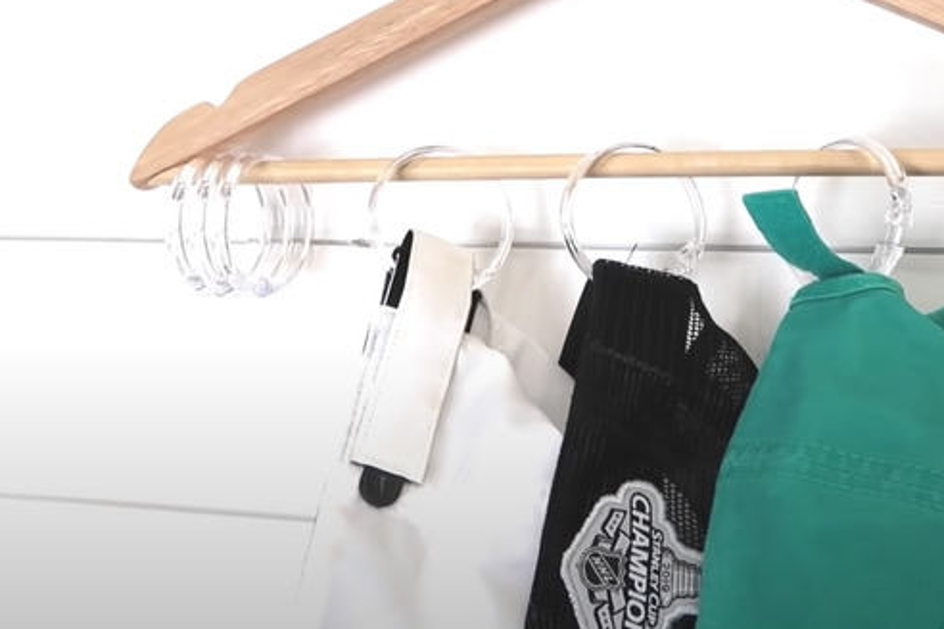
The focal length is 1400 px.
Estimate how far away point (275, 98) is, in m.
0.536
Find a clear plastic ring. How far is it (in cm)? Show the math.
Location: (442, 152)
Endpoints: (377, 177), (509, 246)
Size in the image = √((509 − 377)² + (246 − 177)²) = 149 px
Real size ≈ 5.8 cm
Distance from the camera = focal length × real size ÷ size in the image = 1400 × 5.8 ÷ 149 = 54.5 cm
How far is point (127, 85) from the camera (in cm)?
60.8
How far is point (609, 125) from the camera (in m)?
0.562
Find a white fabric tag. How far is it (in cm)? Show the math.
Location: (413, 359)
Endpoints: (384, 470), (446, 242)
Size in the image = √((446 − 384)² + (470 − 242)²) = 236 px
Real size ≈ 8.4 cm
Distance from the camera = focal length × real size ÷ size in the image = 1400 × 8.4 ÷ 236 = 49.8 cm
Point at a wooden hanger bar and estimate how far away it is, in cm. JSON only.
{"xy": [781, 163], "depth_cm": 48.0}
